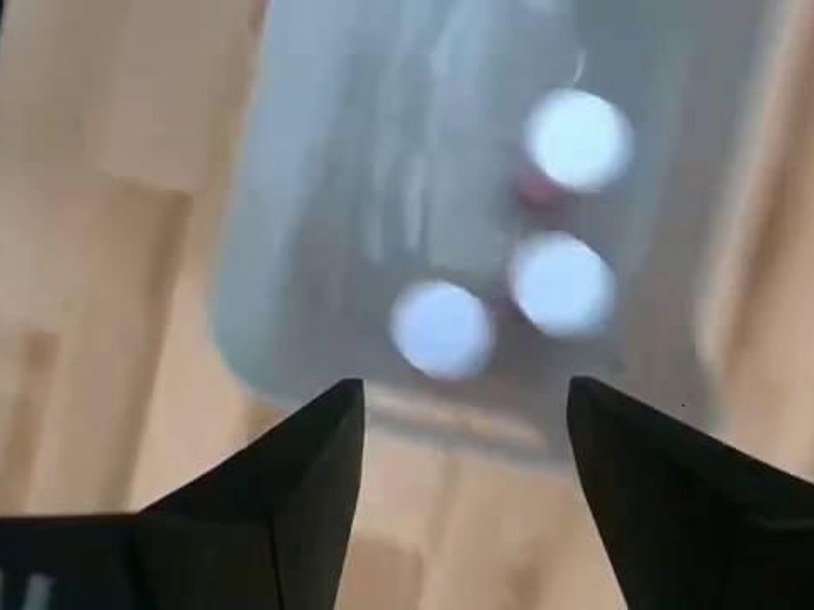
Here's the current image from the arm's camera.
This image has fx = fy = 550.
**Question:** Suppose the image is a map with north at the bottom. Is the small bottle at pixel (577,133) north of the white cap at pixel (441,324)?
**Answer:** no

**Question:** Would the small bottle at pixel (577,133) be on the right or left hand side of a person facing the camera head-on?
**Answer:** left

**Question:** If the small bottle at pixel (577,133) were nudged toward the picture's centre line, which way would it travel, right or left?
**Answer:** left

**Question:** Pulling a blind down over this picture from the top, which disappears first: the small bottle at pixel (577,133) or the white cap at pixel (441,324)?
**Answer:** the small bottle

